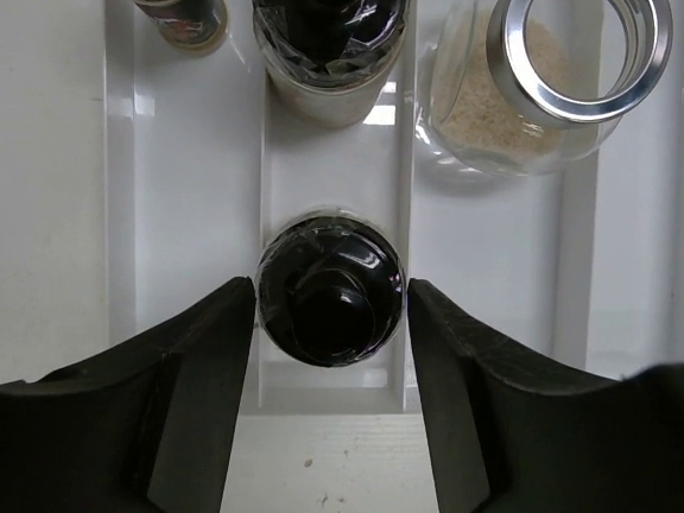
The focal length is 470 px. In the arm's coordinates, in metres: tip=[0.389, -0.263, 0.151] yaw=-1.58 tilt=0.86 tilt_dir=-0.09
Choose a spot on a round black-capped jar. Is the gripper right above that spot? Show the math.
Round black-capped jar: at (329, 272)
Going straight down, the gripper lands at: (329, 287)
Gap right in the picture ≈ 0.000 m
Gap up in the picture ≈ 0.007 m
Picture right, in the arm's axes = (cos(yaw), sin(yaw)) = (cos(-1.58), sin(-1.58)) = (-0.009, -1.000)
Picture up, in the arm's axes = (-sin(yaw), cos(yaw)) = (1.000, -0.009)
Move = gap right × picture right + gap up × picture up = 0.000 × (-0.009, -1.000) + 0.007 × (1.000, -0.009) = (0.007, 0.000) m
New position = tip + move = (0.389, -0.263) + (0.007, 0.000) = (0.396, -0.263) m
Length of the move = √(0.007² + 0.000²) = 0.007 m
Lined up (within 0.02 m)? 0.007 < 0.02, so yes
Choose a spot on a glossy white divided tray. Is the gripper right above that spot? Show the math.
Glossy white divided tray: at (570, 260)
Going straight down, the gripper lands at: (329, 287)
Gap right in the picture ≈ 0.150 m
Gap up in the picture ≈ -0.004 m
Picture right, in the arm's axes = (cos(yaw), sin(yaw)) = (cos(-1.58), sin(-1.58)) = (-0.009, -1.000)
Picture up, in the arm's axes = (-sin(yaw), cos(yaw)) = (1.000, -0.009)
Move = gap right × picture right + gap up × picture up = 0.150 × (-0.009, -1.000) + (-0.004) × (1.000, -0.009) = (-0.005, -0.150) m
New position = tip + move = (0.389, -0.263) + (-0.005, -0.150) = (0.384, -0.413) m
Length of the move = √((-0.005)² + (-0.150)²) = 0.150 m
Lined up (within 0.02 m)? 0.150 ≥ 0.02, so no
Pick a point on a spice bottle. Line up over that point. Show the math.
Spice bottle: at (329, 4)
Going straight down, the gripper lands at: (329, 287)
Gap right in the picture ≈ 0.001 m
Gap up in the picture ≈ 0.094 m
Picture right, in the arm's axes = (cos(yaw), sin(yaw)) = (cos(-1.58), sin(-1.58)) = (-0.009, -1.000)
Picture up, in the arm's axes = (-sin(yaw), cos(yaw)) = (1.000, -0.009)
Move = gap right × picture right + gap up × picture up = 0.001 × (-0.009, -1.000) + 0.094 × (1.000, -0.009) = (0.094, -0.002) m
New position = tip + move = (0.389, -0.263) + (0.094, -0.002) = (0.483, -0.265) m
Length of the move = √(0.094² + (-0.002)²) = 0.094 m
Already lined up (within 0.02 m)? 0.094 ≥ 0.02, so no
